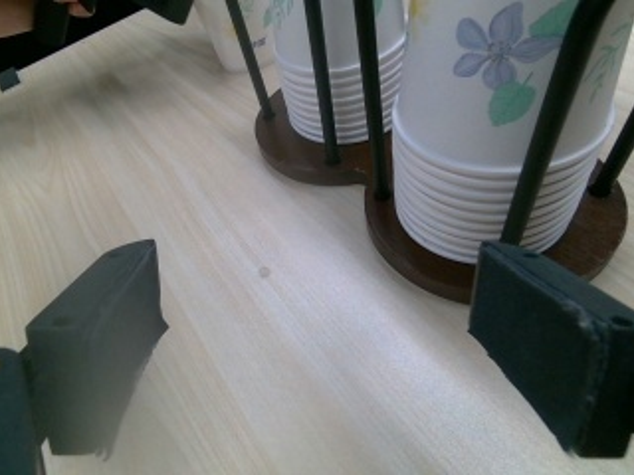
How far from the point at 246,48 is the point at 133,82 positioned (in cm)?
17.7

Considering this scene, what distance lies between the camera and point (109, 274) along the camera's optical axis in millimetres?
78

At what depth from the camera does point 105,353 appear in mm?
67

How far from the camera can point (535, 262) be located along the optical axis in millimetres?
87

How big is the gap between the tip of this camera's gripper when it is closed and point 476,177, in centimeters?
6.9

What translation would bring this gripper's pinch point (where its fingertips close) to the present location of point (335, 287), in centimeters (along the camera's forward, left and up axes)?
(8.6, -1.0, -1.7)

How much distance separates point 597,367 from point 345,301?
0.129 m

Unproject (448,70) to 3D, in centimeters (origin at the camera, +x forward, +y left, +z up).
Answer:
(12.9, -3.8, 4.9)

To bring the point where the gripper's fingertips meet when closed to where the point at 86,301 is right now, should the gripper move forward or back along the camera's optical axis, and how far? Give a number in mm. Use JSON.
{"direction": "back", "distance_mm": 44}

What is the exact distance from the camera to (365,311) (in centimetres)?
18.9

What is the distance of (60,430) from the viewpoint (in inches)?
2.54

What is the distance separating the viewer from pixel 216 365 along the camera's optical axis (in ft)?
0.601

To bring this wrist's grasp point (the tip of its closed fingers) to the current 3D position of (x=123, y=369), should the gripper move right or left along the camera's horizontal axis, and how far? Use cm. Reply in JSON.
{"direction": "left", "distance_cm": 3.3}

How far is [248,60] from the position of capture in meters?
0.242

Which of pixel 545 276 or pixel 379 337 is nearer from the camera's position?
pixel 545 276

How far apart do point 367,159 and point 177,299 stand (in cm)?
12.2

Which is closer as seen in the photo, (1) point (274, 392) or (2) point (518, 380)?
(2) point (518, 380)

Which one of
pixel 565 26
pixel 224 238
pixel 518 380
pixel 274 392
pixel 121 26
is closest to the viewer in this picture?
pixel 518 380

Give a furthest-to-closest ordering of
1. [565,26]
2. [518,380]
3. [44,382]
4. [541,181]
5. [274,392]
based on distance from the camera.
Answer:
[274,392]
[541,181]
[565,26]
[518,380]
[44,382]

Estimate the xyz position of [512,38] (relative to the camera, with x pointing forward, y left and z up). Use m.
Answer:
(0.115, -0.050, 0.051)

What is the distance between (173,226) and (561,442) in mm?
210

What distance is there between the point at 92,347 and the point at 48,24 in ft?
1.192

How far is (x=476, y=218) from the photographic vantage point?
160 mm

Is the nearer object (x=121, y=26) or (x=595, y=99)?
(x=595, y=99)

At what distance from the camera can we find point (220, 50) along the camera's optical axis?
1.077 feet

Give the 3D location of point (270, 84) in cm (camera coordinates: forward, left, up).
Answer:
(31.9, 3.5, 11.5)

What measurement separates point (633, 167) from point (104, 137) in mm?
328
